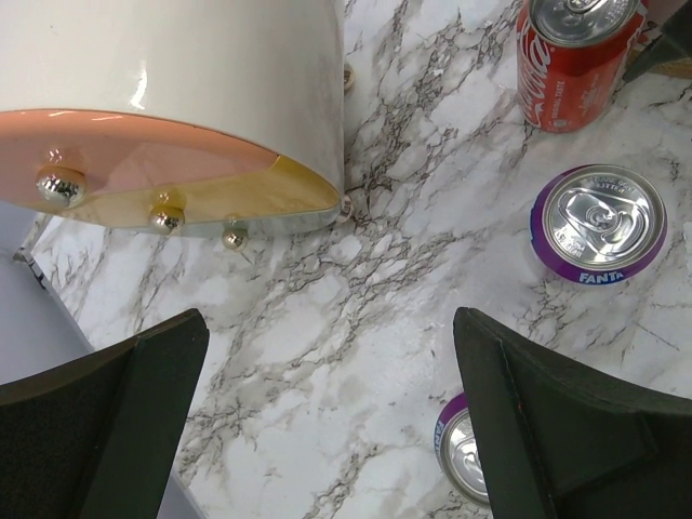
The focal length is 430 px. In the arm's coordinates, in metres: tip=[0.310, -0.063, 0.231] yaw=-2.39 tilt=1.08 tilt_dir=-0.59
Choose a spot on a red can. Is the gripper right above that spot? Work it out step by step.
Red can: at (575, 43)
Going straight down, the gripper lands at: (440, 325)
Offset right in the image ≈ 0.099 m
Offset up in the image ≈ 0.147 m
Image right, in the arm's axes = (cos(yaw), sin(yaw)) = (cos(-2.39), sin(-2.39)) = (-0.731, -0.683)
Image up, in the arm's axes = (-sin(yaw), cos(yaw)) = (0.683, -0.731)
Move = offset right × image right + offset up × image up = 0.099 × (-0.731, -0.683) + 0.147 × (0.683, -0.731) = (0.028, -0.175) m
Target = tip + move = (0.310, -0.063) + (0.028, -0.175) = (0.338, -0.238) m
Distance to move = √(0.028² + (-0.175)²) = 0.177 m
Lined up (within 0.02 m)? 0.177 ≥ 0.02, so no
